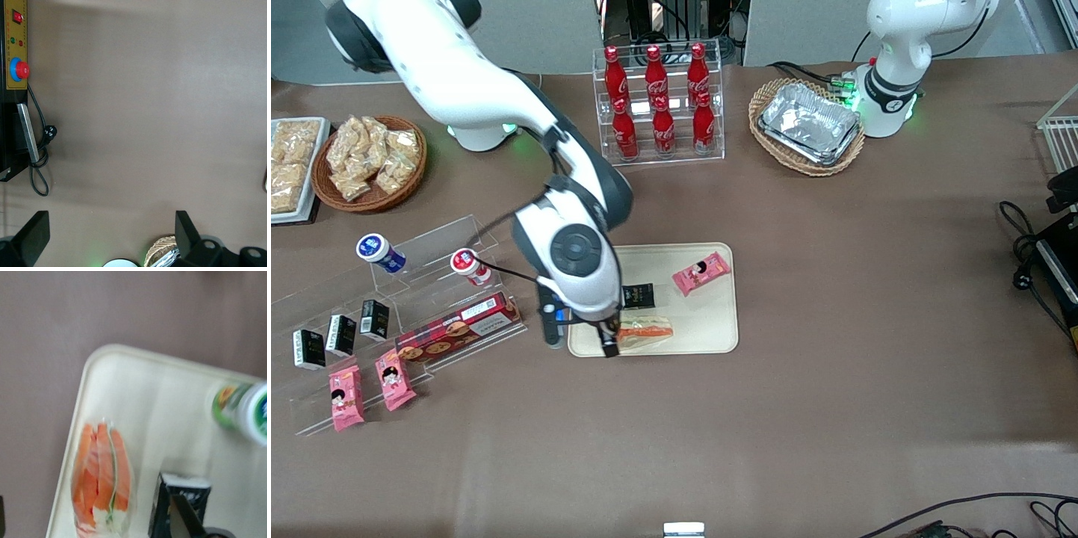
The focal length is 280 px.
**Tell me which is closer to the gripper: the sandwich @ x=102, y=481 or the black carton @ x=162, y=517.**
the sandwich

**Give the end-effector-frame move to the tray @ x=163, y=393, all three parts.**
71 millimetres right / 41 millimetres up / 165 millimetres forward

